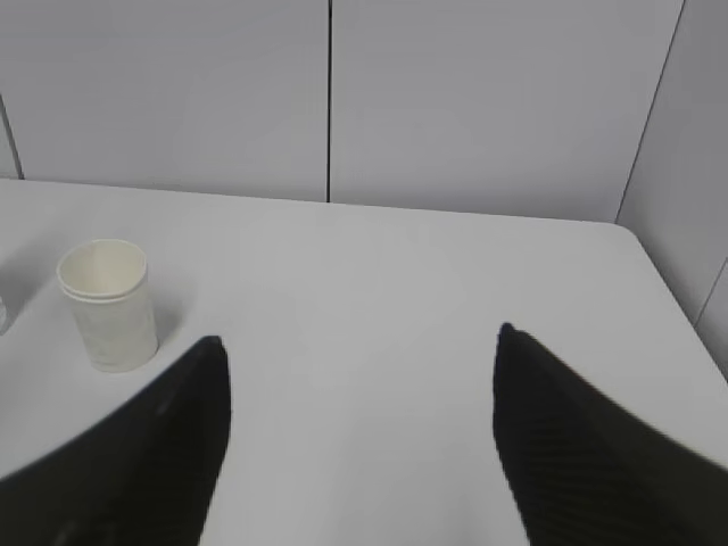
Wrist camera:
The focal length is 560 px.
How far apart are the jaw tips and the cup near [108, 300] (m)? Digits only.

0.348

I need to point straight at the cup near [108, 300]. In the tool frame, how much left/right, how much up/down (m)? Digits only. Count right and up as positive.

(-0.181, -0.130)

